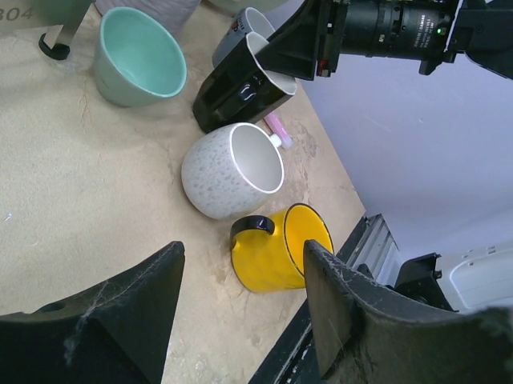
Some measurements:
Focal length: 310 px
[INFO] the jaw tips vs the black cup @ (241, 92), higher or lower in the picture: lower
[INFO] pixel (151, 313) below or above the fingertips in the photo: below
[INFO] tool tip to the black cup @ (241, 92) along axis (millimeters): 210
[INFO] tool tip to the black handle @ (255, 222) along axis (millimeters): 99
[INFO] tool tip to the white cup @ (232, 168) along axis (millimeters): 128
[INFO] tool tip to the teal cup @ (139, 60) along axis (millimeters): 246
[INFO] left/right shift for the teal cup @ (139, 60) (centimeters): 11.8 left
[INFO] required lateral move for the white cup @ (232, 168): left
